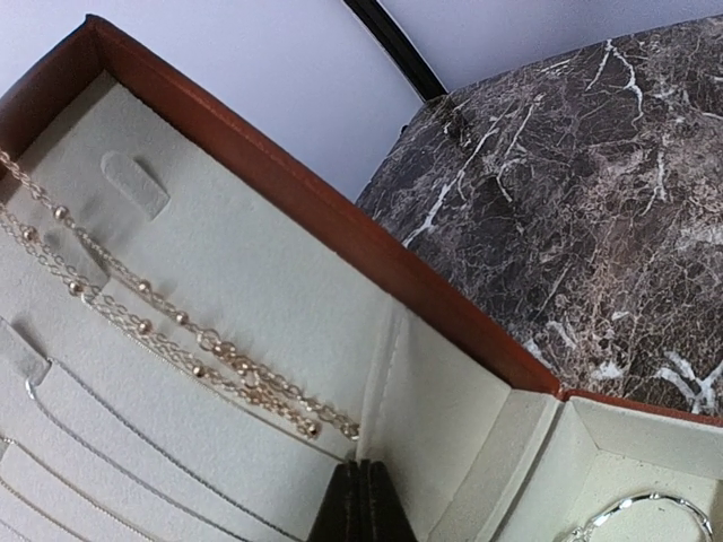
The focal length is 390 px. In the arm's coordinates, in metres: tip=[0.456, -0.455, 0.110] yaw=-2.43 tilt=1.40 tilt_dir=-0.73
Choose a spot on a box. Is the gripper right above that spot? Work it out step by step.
Box: pixel (495, 454)
Going straight down, the gripper lands at: (414, 501)
Error right in the picture ~ 0.026 m
Error up in the picture ~ 0.009 m
Picture right, in the arm's axes = (cos(yaw), sin(yaw)) = (cos(-2.43), sin(-2.43)) = (-0.757, -0.653)
Picture up, in the arm's axes = (-sin(yaw), cos(yaw)) = (0.653, -0.757)
Move = error right * picture right + error up * picture up = 0.026 * (-0.757, -0.653) + 0.009 * (0.653, -0.757) = (-0.014, -0.024) m
New position = tip + move = (0.456, -0.455) + (-0.014, -0.024) = (0.442, -0.479) m
Distance to move = sqrt((-0.014)**2 + (-0.024)**2) = 0.028 m
Lined up (within 0.02 m)? 0.028 >= 0.02, so no
